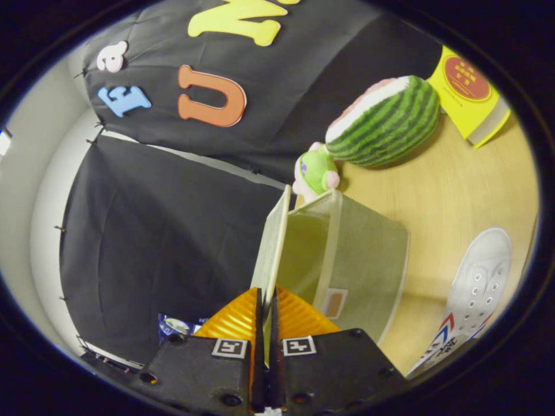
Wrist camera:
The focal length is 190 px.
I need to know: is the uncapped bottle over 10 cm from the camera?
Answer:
I don't see the uncapped bottle anywhere in the frame.
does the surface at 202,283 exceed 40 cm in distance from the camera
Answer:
Yes.
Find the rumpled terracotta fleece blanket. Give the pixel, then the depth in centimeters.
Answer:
I can't answer that: there isn't a rumpled terracotta fleece blanket in the photo.
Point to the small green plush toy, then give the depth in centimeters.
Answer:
315,171, 47.0 cm
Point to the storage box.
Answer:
355,254
